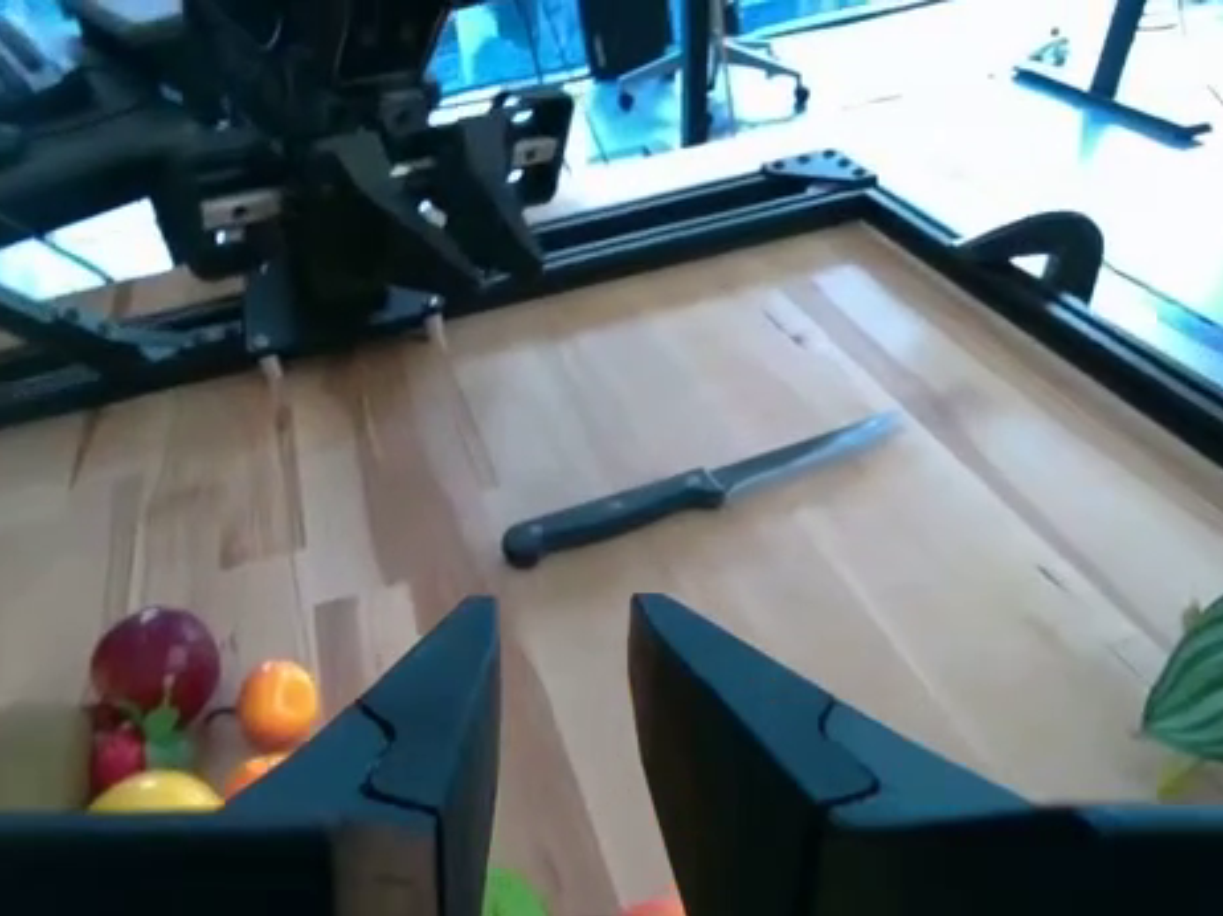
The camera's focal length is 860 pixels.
<question>Would the small orange fruit near column 276, row 697 get closer to the centre if the camera's view shifted right?</question>
<answer>no</answer>
<question>What sign is the red apple near column 157, row 652's horizontal offset from centre if leftward counts as positive, positive or negative?</question>
<answer>positive</answer>
<question>If the camera were level and pointing due south, would the small orange fruit near column 276, row 697 be toward the east or west?</question>
<answer>east</answer>
